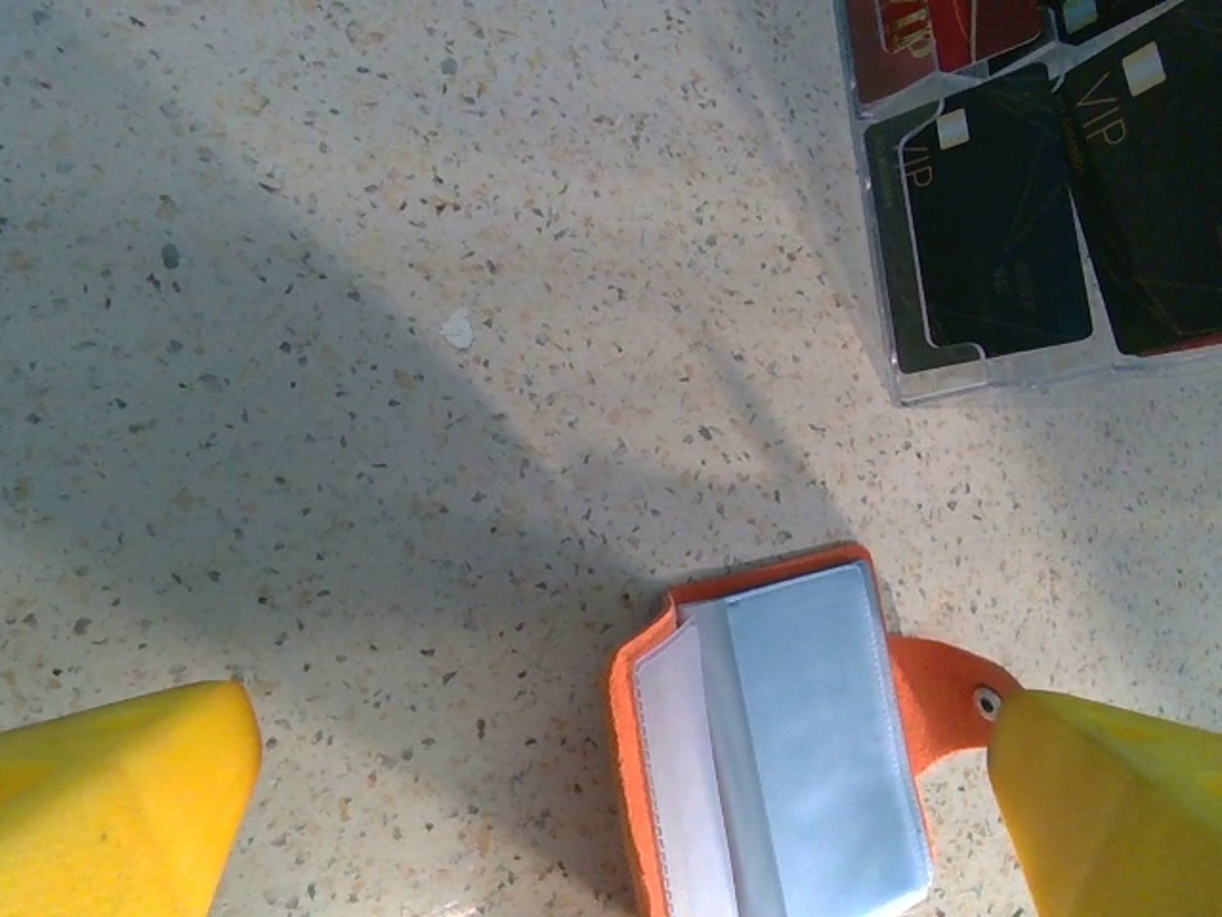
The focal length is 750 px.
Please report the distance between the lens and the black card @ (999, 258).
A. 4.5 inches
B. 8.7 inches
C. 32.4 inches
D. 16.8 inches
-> B. 8.7 inches
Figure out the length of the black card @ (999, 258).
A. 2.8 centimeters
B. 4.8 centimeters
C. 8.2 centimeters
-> C. 8.2 centimeters
